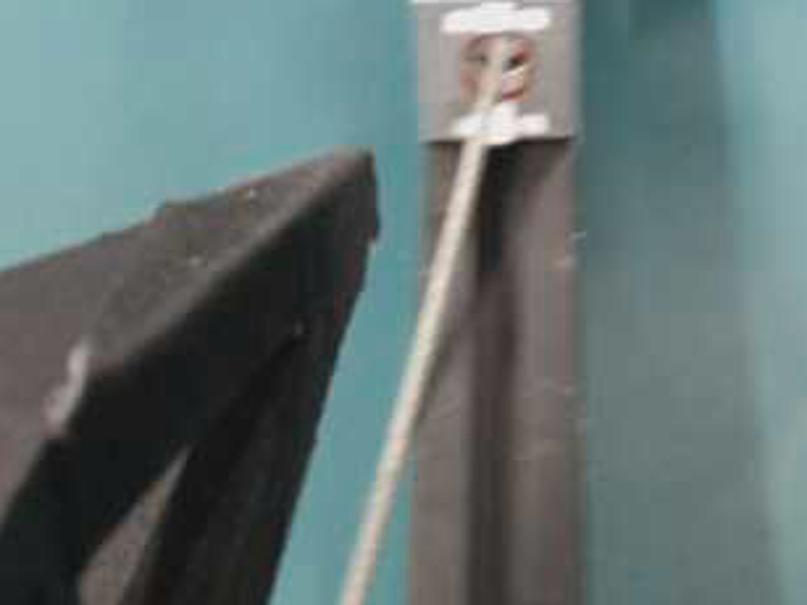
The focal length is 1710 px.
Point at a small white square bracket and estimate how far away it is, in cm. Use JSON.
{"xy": [461, 11], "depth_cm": 20.4}
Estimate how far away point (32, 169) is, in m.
0.262
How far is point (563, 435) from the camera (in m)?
0.196
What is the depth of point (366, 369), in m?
0.243
